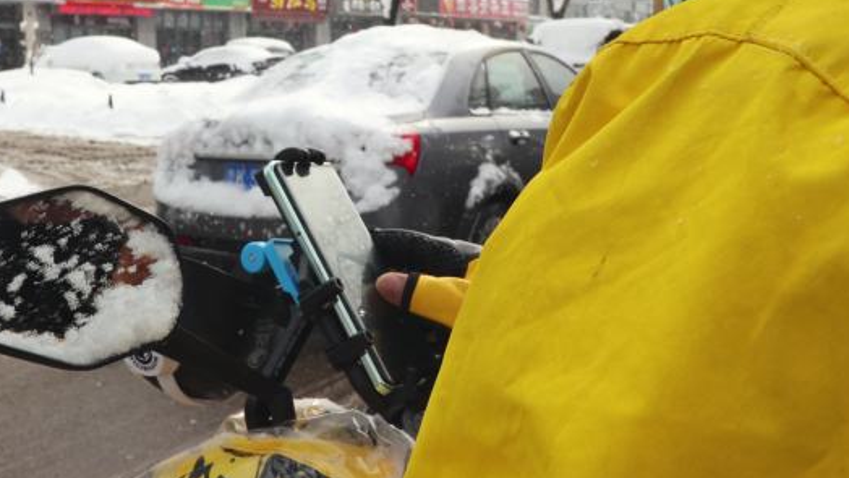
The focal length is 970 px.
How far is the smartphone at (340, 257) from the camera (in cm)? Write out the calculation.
Opposite edges: (268, 163), (390, 390)
Real size across the line of sight ≈ 32.3 cm
Size in pixels = √((390 − 268)² + (390 − 163)²) = 258 px
Distance = focal length × real size / size in pixels = 970 × 32.3 / 258 = 121.4 cm
